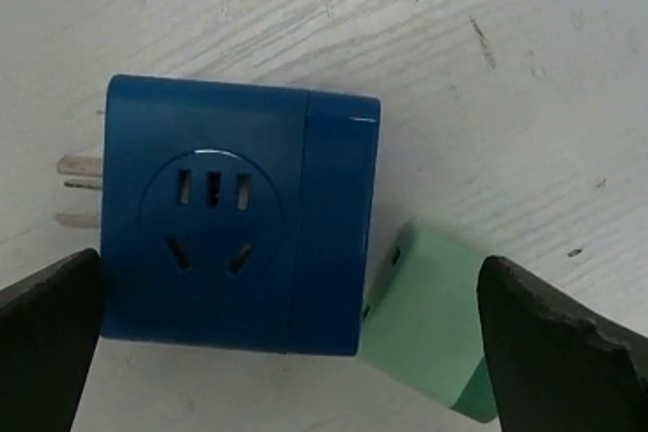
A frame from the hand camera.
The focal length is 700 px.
After mirroring the image top-to-bottom, which would appear higher, the green plug or the blue plug adapter?
the green plug
If the robot shifts sideways to the camera's right, does it go away from or toward the green plug?
toward
To give the green plug more sideways clearance from the blue plug adapter, which way should the green plug be slid in the image, left or right?
right
